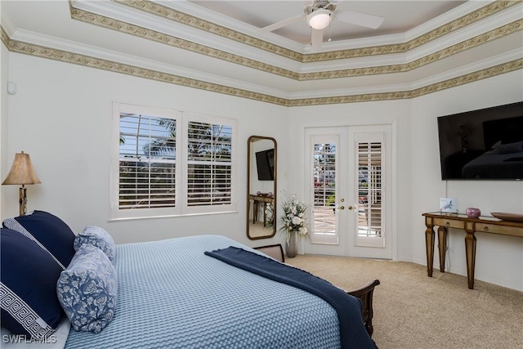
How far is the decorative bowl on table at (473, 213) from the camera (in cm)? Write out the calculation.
Edges: (465, 213), (480, 213)
Actual span ≈ 17.3 cm
Span in pixels = 480 − 465 = 15 px
Focal length ≈ 290 px
Distance = focal length × actual span / span in pixels = 290 × 17.3 / 15 = 334.5 cm
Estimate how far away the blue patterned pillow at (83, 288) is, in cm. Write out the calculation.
Edges: (88, 244), (88, 332)
Actual span ≈ 36.0 cm
Span in pixels = 332 − 244 = 88 px
Distance = focal length × actual span / span in pixels = 290 × 36.0 / 88 = 118.6 cm
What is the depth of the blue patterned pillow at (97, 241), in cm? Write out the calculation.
Edges: (74, 238), (115, 250)
Actual span ≈ 29.6 cm
Span in pixels = √((115 − 74)² + (250 − 238)²) = 43 px
Distance = focal length × actual span / span in pixels = 290 × 29.6 / 43 = 199.6 cm
